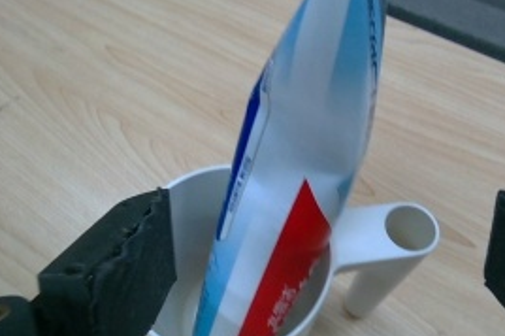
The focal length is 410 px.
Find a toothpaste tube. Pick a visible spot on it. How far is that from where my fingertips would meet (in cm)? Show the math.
Where the fingertips would meet: pixel (327, 216), depth ≈ 11.2 cm
Toothpaste tube: pixel (306, 133), depth ≈ 11.7 cm
Ahead = object depth − fingertip depth = 11.7 − 11.2 = 0.5 cm
Right of the fingertips ≈ -0.6 cm
Down from the fingertips ≈ -2.3 cm
Straight-line distance = √(ahead² + right² + down²) = √(0.5² + (-0.6)² + (-2.3)²) = 2.4 cm
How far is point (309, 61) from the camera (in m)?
0.104
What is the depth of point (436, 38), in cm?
37.4
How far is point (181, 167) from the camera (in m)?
0.282
